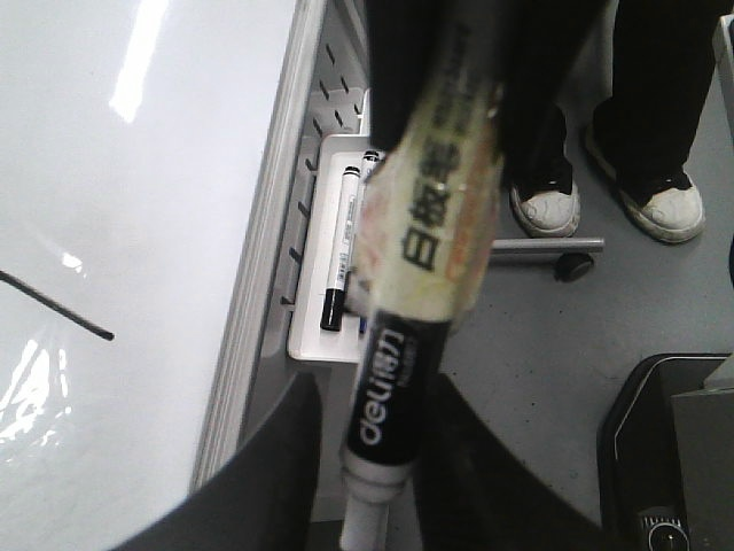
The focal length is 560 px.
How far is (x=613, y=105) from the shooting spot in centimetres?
101.4

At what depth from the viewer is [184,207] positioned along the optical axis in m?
0.282

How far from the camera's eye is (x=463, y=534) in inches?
2.91

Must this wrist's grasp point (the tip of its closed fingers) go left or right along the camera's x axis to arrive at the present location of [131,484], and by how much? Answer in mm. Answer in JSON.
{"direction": "left", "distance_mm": 99}

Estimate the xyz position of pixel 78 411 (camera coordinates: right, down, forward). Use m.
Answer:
(-0.119, 0.065, 0.235)

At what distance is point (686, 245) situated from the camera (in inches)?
41.33

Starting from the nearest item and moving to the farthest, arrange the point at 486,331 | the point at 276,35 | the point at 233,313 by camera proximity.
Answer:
1. the point at 233,313
2. the point at 276,35
3. the point at 486,331

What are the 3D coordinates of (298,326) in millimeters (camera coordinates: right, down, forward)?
(-52, 56, 428)

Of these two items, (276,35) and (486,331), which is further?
(486,331)

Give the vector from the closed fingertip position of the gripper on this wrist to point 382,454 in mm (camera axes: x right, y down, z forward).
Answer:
(3, 3, -15)

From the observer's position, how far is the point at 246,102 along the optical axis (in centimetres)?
31.8

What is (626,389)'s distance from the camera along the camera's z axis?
3.004 ft

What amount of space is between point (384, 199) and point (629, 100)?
98.2cm

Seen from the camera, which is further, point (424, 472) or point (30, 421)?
point (30, 421)

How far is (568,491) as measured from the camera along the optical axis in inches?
36.84

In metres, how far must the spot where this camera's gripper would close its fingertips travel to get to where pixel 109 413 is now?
0.169

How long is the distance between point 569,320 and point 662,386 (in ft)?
0.735

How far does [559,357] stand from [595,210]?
1.011 feet

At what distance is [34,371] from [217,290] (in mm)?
84

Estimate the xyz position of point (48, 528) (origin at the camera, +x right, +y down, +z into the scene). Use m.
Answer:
(-0.123, 0.106, 0.220)

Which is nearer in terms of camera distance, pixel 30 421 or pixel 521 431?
pixel 30 421

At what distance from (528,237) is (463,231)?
3.538 ft

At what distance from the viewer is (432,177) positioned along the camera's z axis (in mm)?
92

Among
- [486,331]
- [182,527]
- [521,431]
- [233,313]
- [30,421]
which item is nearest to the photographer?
[182,527]

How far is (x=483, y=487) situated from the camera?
0.075 metres

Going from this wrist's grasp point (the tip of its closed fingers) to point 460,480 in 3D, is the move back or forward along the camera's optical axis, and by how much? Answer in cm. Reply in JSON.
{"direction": "back", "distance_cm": 3.8}
